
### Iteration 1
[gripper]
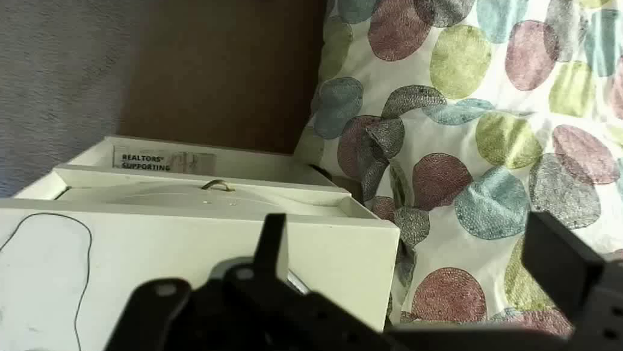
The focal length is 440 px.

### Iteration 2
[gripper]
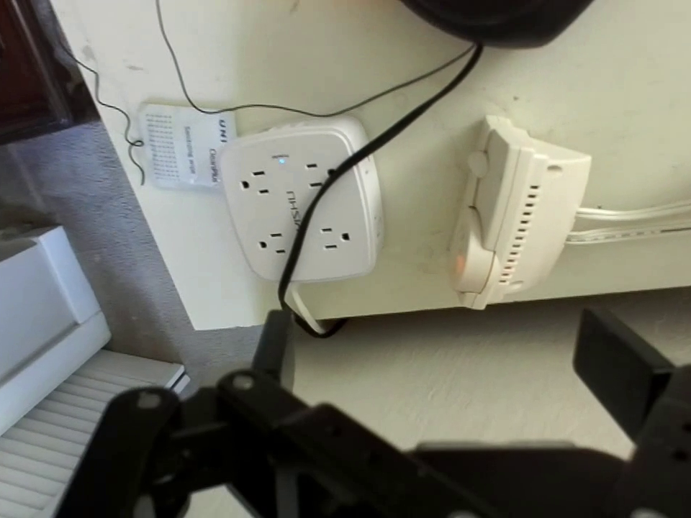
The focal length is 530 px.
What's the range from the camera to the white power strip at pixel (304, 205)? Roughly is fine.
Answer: 0.36 m
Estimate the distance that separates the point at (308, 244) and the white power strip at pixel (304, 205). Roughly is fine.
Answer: 0.03 m
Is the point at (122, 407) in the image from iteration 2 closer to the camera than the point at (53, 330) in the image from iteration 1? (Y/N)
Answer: Y
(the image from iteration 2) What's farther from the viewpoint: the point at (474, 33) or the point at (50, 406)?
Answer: the point at (50, 406)
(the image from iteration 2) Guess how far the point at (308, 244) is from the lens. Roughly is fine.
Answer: 0.37 m
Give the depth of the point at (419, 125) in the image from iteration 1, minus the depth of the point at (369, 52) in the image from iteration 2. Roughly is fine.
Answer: 0.47 m
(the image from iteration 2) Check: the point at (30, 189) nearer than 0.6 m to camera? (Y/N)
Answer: N
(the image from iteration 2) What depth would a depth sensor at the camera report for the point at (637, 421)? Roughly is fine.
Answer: 0.13 m
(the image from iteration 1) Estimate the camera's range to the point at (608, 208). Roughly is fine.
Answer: 0.68 m
